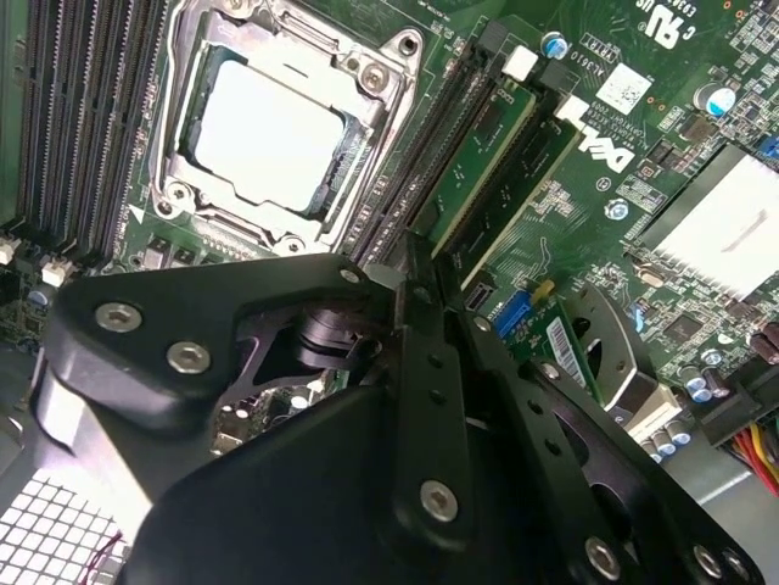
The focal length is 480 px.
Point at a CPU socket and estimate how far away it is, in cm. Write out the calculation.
Location: (285, 112)
Endpoints: (163, 101), (390, 152)
Apparent size = sqrt((390 - 163)**2 + (152 - 101)**2) = 233 px
Actual size ~ 7.8 cm
Depth = focal length * actual size / apparent size = 480 * 7.8 / 233 = 16.1 cm
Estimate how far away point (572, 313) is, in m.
0.167
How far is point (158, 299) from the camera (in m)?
0.078
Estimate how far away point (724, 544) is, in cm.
8.4
